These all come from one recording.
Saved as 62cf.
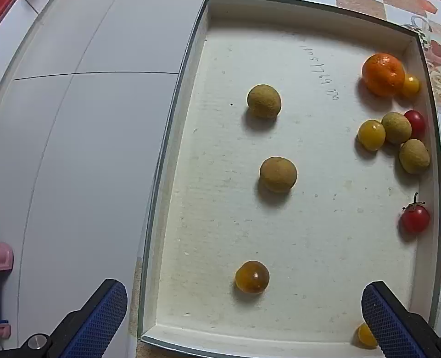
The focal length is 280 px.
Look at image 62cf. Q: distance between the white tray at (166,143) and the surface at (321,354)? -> I'd say 184 millimeters.
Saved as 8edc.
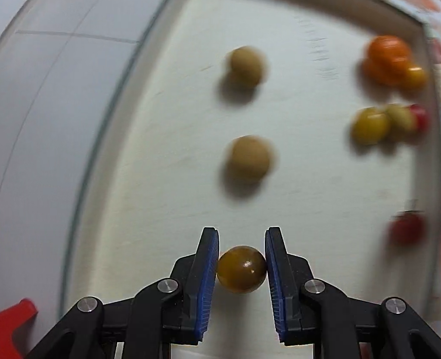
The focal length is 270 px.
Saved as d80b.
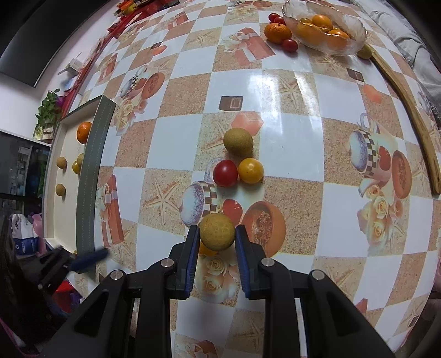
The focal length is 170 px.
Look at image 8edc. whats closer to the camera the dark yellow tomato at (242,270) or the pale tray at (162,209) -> The dark yellow tomato is in front.
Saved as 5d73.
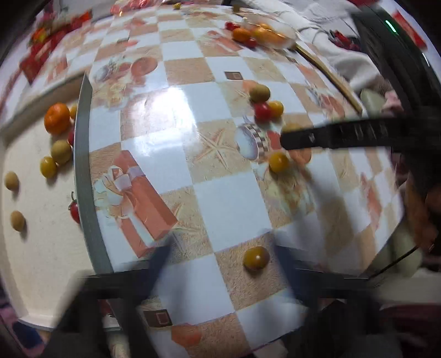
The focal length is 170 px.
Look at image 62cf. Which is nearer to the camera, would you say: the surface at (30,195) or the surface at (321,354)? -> I'd say the surface at (321,354).
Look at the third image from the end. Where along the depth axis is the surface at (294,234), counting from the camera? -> Its depth is about 150 millimeters.
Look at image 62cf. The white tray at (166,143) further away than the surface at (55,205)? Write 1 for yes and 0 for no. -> 0
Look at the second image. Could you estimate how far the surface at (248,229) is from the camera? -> It's 150 millimeters away.
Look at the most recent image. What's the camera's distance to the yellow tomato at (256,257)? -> 139 millimeters, roughly.
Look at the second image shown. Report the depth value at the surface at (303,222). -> 152 millimeters or so.
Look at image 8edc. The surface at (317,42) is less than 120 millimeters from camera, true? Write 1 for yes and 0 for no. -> 0
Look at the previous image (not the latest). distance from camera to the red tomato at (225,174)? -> 140 millimeters.
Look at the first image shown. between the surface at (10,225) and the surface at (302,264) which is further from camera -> The surface at (10,225), it's more distant.
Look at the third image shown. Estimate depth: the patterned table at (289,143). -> About 144 millimeters.
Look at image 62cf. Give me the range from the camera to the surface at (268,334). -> It's about 183 millimeters away.
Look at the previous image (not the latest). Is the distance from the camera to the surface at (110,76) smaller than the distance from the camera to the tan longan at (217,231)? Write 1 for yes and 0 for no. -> 0
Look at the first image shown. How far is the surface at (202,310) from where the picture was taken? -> Looks like 191 millimeters.
